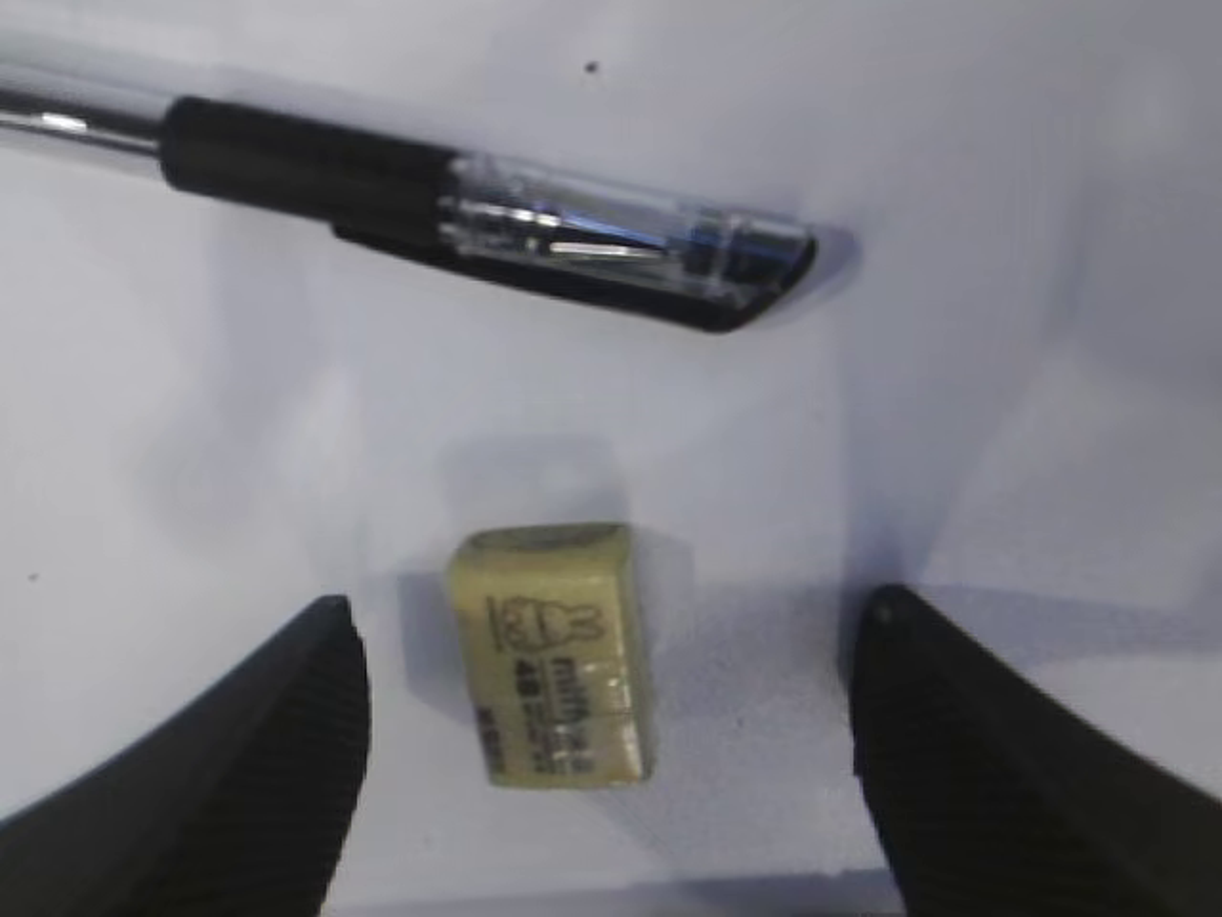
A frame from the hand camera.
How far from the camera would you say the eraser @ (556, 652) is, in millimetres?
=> 112 millimetres.
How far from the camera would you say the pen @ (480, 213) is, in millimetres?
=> 97 millimetres.
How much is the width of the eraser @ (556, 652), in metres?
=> 0.022 metres.
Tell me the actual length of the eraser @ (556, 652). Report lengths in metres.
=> 0.033 metres.
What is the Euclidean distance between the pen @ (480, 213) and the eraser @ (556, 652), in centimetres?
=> 5.2 centimetres.
